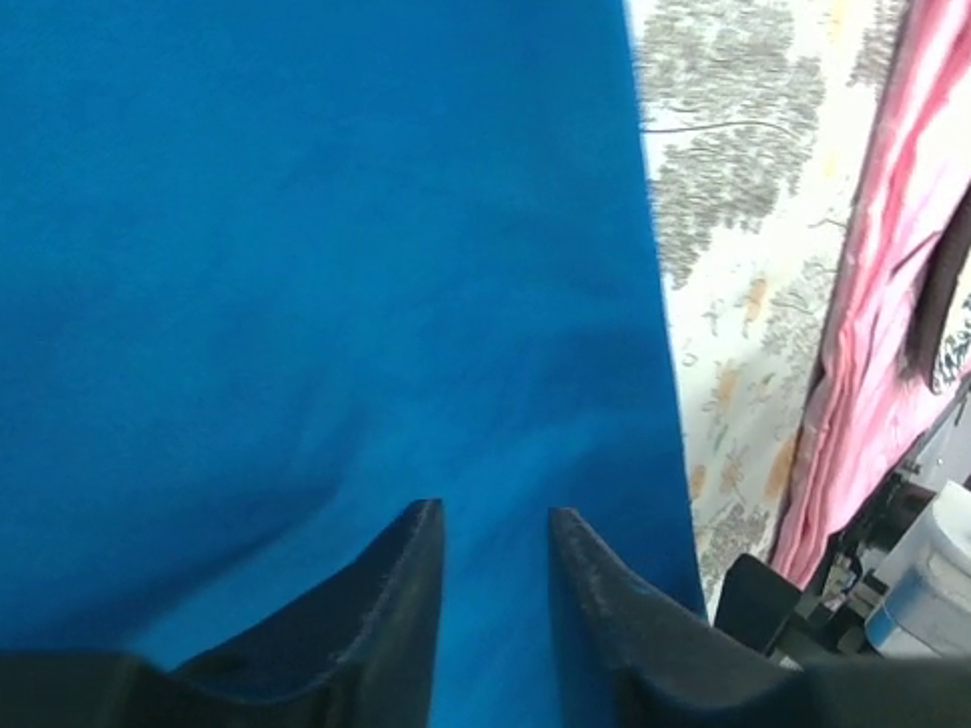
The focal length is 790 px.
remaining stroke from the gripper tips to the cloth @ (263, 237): 18 mm.
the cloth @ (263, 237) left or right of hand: Left.
